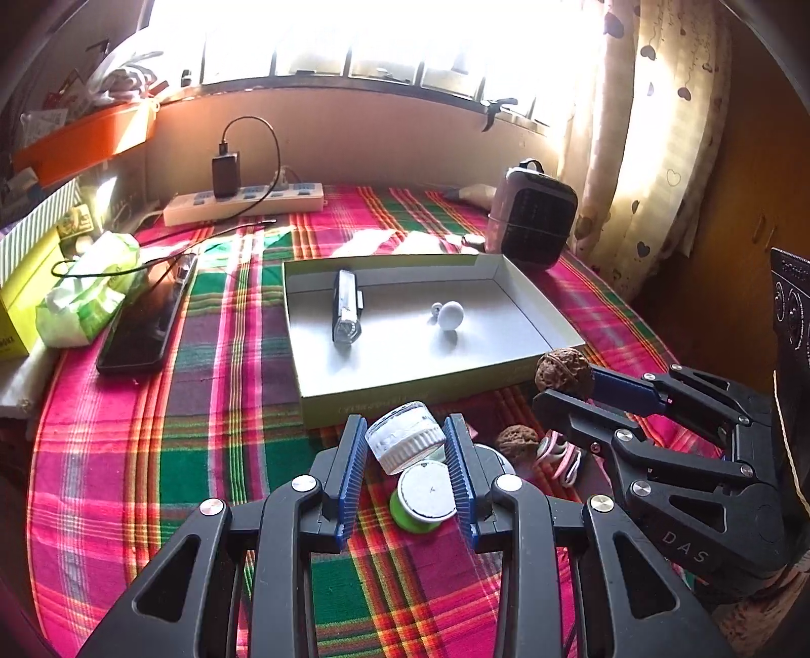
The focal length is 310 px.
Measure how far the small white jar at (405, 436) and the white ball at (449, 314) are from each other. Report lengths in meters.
0.174 meters

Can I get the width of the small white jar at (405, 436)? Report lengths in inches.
1.0 inches

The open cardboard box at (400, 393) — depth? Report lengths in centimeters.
18.7 centimeters

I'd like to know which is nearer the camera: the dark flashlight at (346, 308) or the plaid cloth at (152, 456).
the plaid cloth

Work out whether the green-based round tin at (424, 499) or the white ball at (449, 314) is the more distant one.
the white ball

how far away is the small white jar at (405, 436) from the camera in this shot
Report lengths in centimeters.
10.4 centimeters

